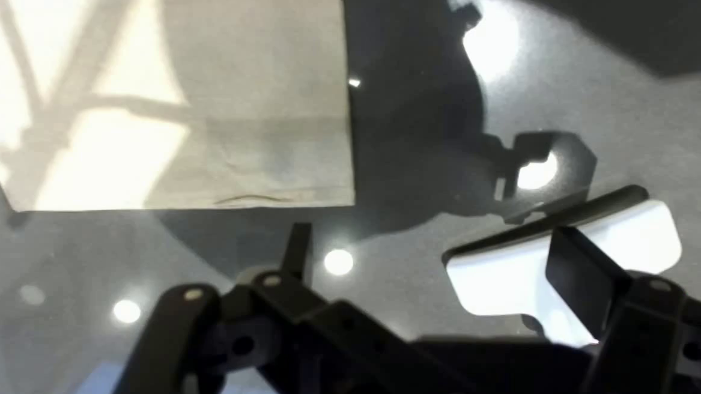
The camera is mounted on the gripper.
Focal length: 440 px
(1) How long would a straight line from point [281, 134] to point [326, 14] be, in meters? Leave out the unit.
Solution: 0.053
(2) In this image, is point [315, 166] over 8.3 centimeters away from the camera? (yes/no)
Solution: Yes
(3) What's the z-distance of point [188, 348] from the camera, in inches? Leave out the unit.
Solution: 3.5
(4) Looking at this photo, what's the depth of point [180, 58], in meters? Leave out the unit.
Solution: 0.182
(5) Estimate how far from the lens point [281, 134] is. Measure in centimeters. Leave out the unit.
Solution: 19.1
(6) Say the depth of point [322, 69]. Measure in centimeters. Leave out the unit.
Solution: 17.8
